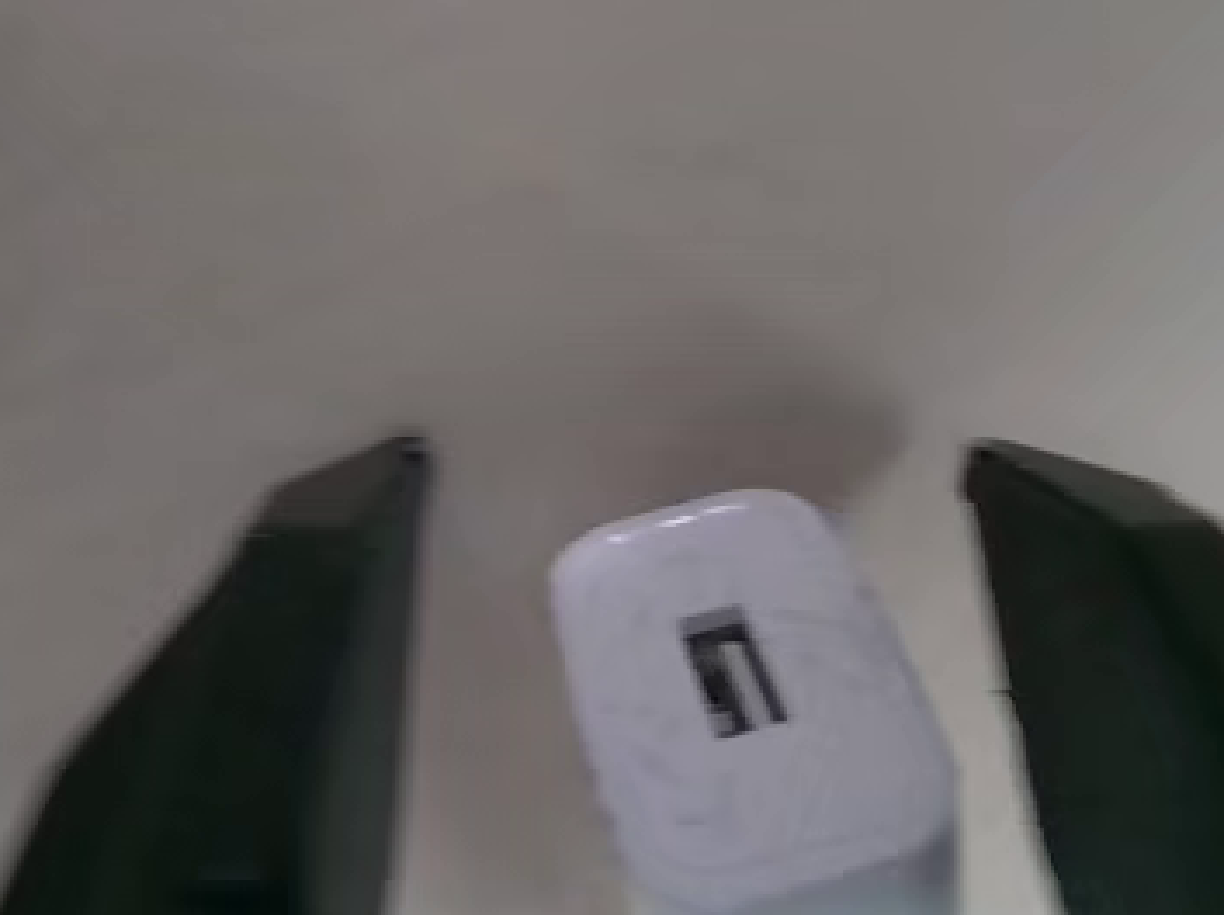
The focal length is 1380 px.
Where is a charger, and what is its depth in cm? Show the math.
Position in the image: (757, 764)
Edge pixels: (636, 906), (958, 820)
Span in the image = √((958 - 636)² + (906 - 820)²) = 333 px
Physical span ≈ 2.0 cm
Distance = focal length × physical span / span in the image = 1380 × 2.0 / 333 = 8.3 cm
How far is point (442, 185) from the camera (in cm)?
9.9
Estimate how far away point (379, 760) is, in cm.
9.8
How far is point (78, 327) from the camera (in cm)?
9.9
